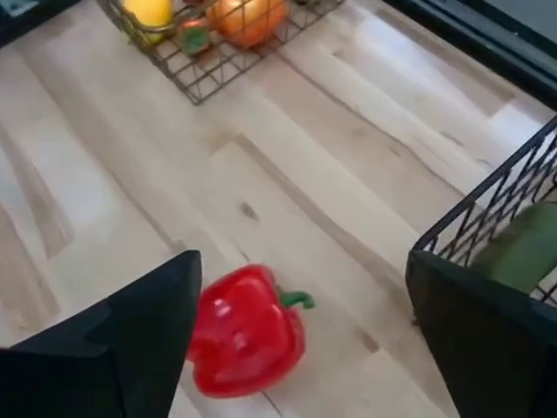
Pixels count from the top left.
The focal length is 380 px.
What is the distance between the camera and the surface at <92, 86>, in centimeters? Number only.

40.8

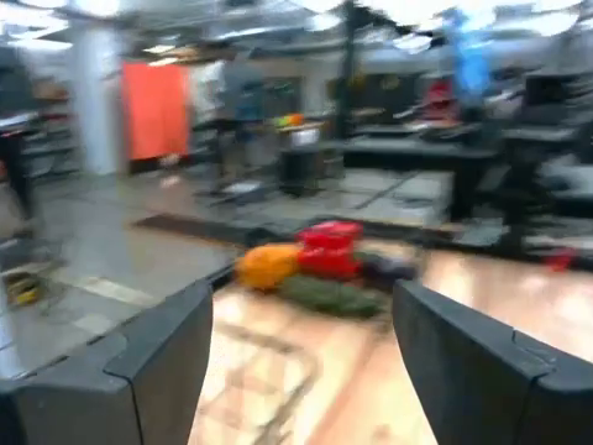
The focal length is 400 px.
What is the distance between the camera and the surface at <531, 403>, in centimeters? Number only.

5.9

